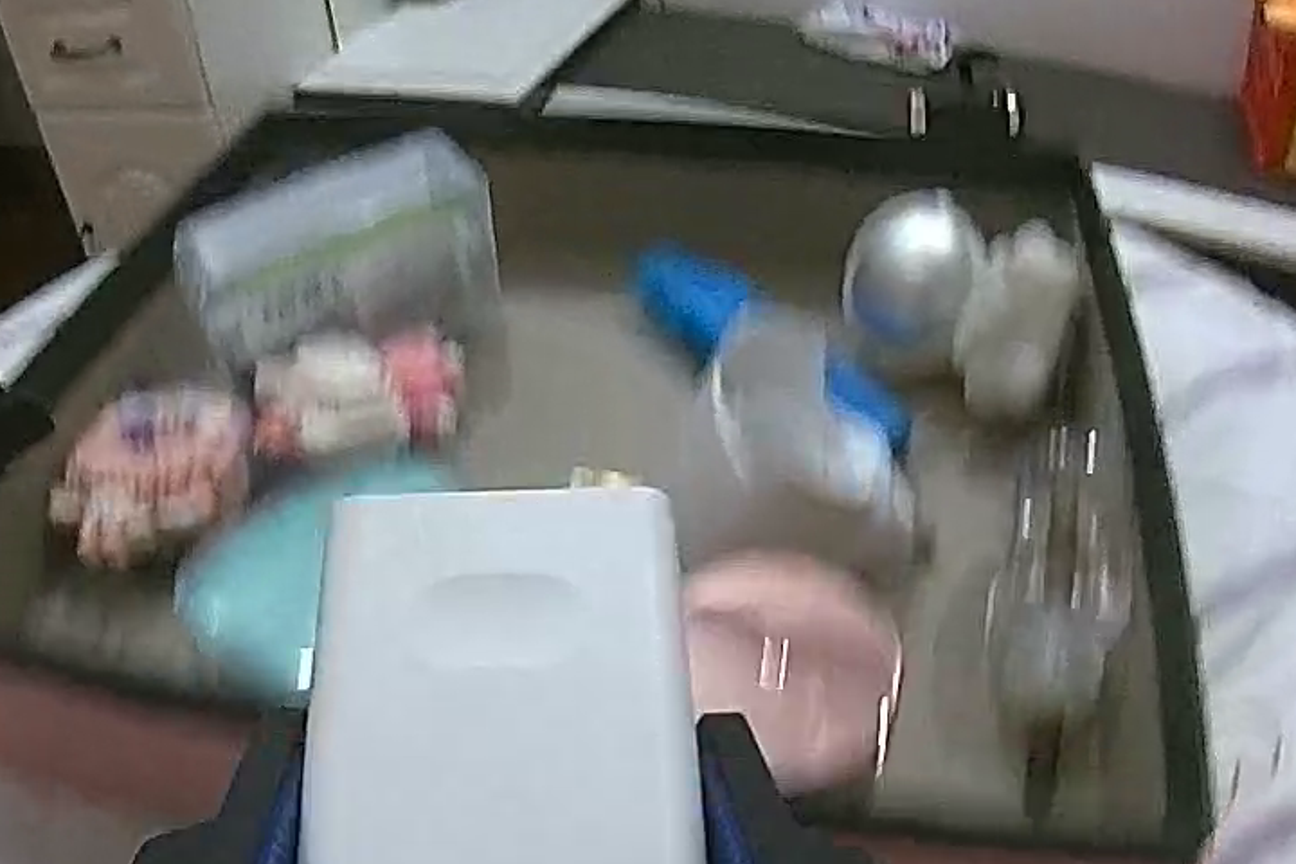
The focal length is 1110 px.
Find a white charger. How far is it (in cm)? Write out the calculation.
Location: (501, 715)
Endpoints: (304, 805), (699, 790)
Size in the image = √((699 − 304)² + (805 − 790)²) = 395 px
Real size ≈ 3.8 cm
Distance from the camera = focal length × real size / size in the image = 1110 × 3.8 / 395 = 10.7 cm
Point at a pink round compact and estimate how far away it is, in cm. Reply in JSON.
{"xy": [791, 650], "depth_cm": 18.3}
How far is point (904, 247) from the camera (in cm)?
29.0
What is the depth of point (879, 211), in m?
0.330
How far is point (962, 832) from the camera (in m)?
0.155
